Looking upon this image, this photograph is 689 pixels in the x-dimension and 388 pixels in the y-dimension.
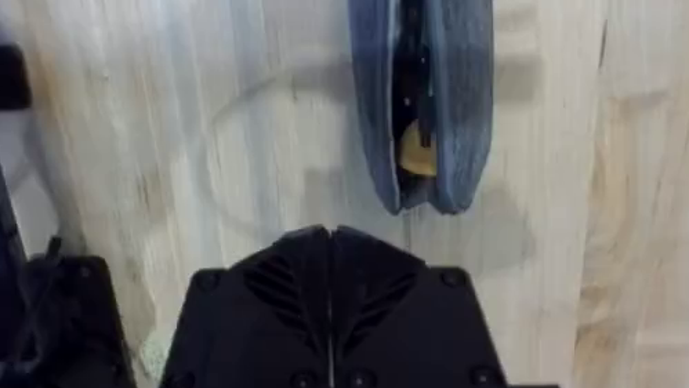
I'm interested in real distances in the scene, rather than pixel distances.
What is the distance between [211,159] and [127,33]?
105 millimetres

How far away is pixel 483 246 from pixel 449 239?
0.089ft

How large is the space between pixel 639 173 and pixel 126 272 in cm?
40.3

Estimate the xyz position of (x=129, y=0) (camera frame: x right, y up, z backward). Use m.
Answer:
(-0.149, 0.134, -0.347)

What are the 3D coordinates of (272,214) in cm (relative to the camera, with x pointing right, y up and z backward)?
(-5.6, -1.6, -39.1)

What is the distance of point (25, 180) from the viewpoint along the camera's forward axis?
390mm

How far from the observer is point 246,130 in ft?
1.219

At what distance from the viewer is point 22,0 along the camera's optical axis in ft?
1.145

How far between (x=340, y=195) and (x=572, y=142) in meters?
0.170

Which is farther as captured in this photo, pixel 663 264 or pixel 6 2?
pixel 663 264

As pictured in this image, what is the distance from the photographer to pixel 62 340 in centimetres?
41.3

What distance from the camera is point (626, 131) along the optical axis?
362 millimetres

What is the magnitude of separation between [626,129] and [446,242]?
14.8 cm

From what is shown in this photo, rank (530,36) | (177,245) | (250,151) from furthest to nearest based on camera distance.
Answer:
(177,245) → (250,151) → (530,36)

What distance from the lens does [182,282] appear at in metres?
0.412

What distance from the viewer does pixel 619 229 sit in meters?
0.384

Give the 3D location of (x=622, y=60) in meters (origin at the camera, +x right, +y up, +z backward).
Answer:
(0.186, 0.090, -0.348)

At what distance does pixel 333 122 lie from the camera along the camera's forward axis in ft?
1.206

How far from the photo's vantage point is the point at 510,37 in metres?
0.347

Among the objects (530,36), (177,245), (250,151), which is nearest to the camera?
(530,36)

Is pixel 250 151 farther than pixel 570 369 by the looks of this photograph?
No

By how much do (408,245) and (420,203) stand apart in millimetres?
57

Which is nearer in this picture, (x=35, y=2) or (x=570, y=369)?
(x=35, y=2)
